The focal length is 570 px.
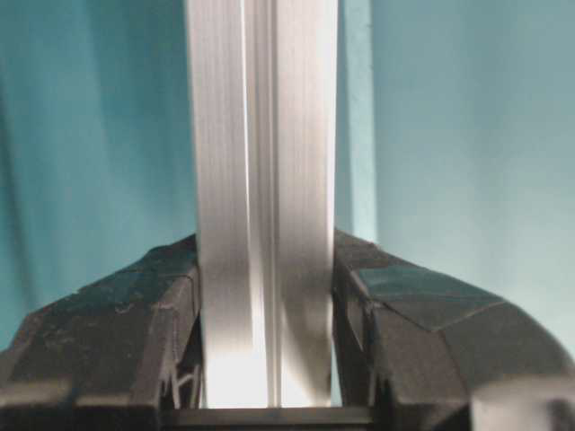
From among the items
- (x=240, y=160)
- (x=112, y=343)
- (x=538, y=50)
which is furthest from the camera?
(x=538, y=50)

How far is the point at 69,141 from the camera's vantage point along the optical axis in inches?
12.75

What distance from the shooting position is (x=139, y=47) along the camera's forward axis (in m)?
0.309

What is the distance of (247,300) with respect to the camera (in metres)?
0.123

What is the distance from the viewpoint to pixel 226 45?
0.111 metres

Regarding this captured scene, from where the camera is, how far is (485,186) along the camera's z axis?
32.0 centimetres

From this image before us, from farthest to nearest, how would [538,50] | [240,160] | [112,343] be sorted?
[538,50], [240,160], [112,343]

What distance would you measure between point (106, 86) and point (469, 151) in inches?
8.01

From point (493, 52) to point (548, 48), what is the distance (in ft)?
0.094

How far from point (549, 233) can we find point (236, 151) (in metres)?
0.266

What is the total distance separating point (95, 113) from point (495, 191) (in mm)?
228

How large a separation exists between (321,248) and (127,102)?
226 millimetres

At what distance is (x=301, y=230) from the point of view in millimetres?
121

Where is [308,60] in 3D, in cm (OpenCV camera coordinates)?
(0.6, -2.9, 11.2)

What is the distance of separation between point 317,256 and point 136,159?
0.223 metres

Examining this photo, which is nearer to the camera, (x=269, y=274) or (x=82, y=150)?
(x=269, y=274)

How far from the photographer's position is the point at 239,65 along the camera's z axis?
0.367 feet

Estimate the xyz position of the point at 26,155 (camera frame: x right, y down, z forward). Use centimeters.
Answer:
(-14.3, -3.1, 32.7)

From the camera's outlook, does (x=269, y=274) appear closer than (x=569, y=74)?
Yes

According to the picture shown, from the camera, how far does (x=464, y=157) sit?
0.317 metres

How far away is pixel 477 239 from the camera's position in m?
0.328

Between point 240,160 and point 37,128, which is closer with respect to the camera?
point 240,160

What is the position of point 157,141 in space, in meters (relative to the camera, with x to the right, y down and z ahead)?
(-0.066, -0.039, 0.320)
